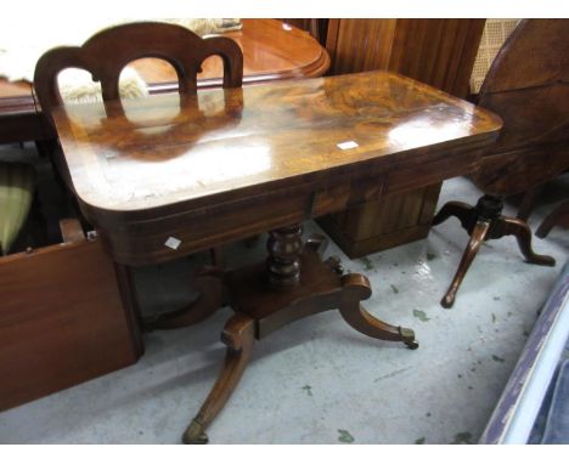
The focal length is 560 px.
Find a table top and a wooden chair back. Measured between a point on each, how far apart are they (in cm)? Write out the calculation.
Table top: at (258, 137), depth ≈ 111.5 cm
Wooden chair back: at (134, 49), depth ≈ 117.5 cm
Gap in the image plane ≈ 32.6 cm
Depth gap = 117.5 - 111.5 = 6.0 cm
Straight-line distance = √(gap in the image plane² + depth gap²) = √(32.6² + 6.0²) = 33.1 cm
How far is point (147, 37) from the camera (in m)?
1.178
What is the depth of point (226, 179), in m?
0.976
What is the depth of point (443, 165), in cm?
119.2
